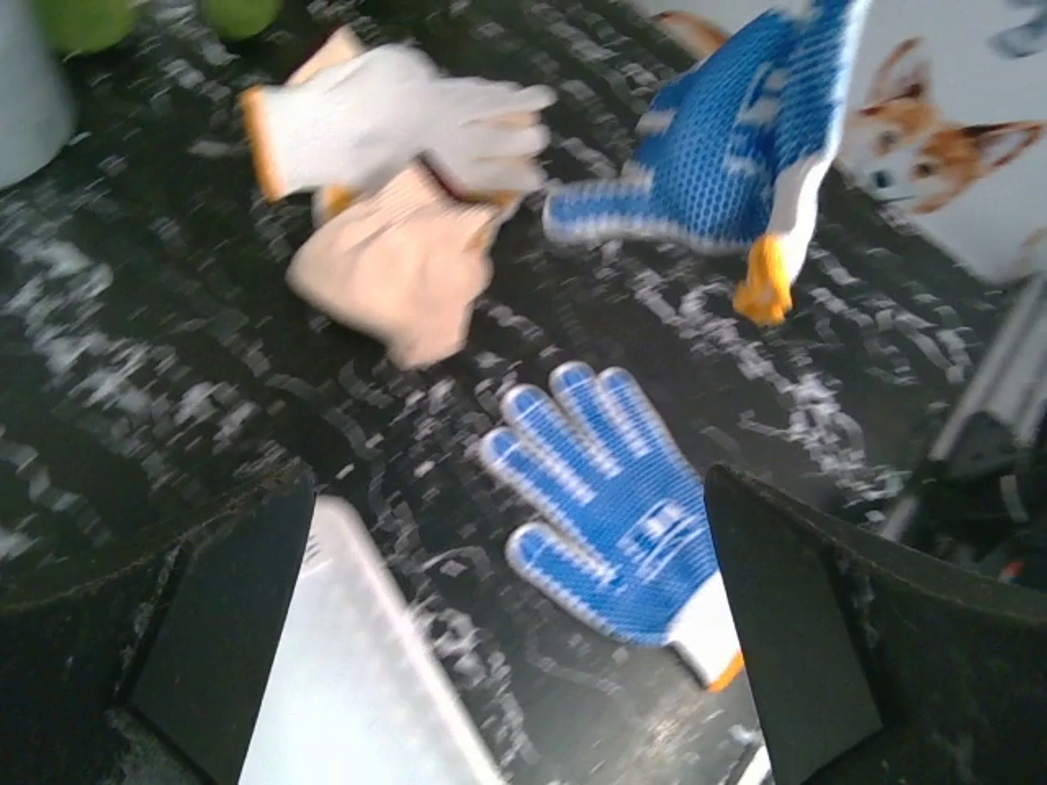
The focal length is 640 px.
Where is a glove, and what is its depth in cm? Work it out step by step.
Location: (627, 560)
Edge pixels: (561, 367), (639, 644)
Apparent size = sqrt((639 - 561)^2 + (644 - 367)^2) = 288 px
True size ≈ 18.9 cm
Depth = focal length * true size / apparent size = 640 * 18.9 / 288 = 42.0 cm
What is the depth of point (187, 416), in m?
0.390
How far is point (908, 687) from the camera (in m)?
0.073
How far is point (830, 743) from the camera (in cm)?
9.2
